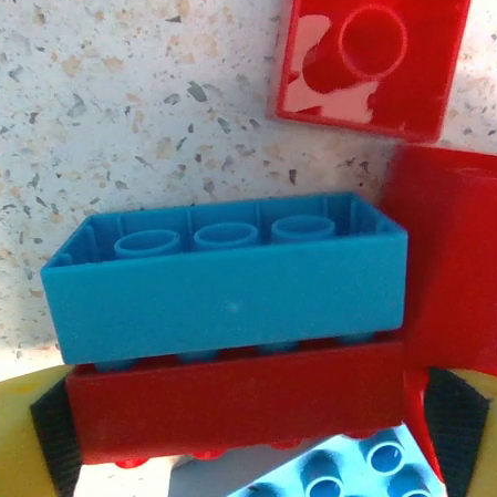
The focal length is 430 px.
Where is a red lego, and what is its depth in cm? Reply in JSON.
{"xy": [166, 407], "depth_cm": 8.2}
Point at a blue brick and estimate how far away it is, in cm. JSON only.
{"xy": [200, 280], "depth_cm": 7.5}
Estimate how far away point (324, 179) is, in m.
0.105
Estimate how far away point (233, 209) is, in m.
0.100
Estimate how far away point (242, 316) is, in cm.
7.7
